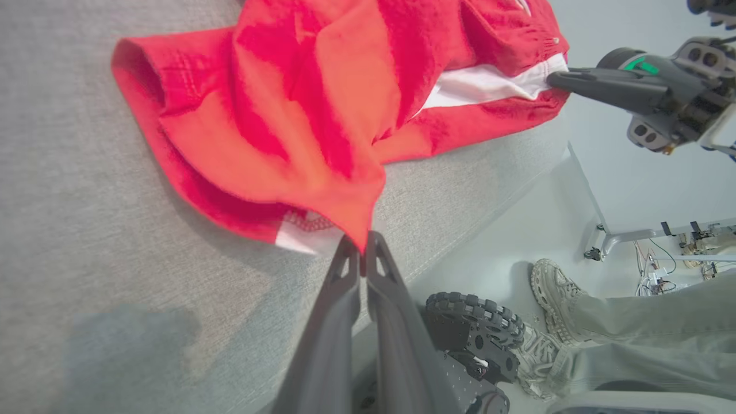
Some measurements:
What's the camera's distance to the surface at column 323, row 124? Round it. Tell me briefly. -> The camera is separated from the surface at column 323, row 124 by 15 centimetres.
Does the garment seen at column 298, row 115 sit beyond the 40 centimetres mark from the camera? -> No
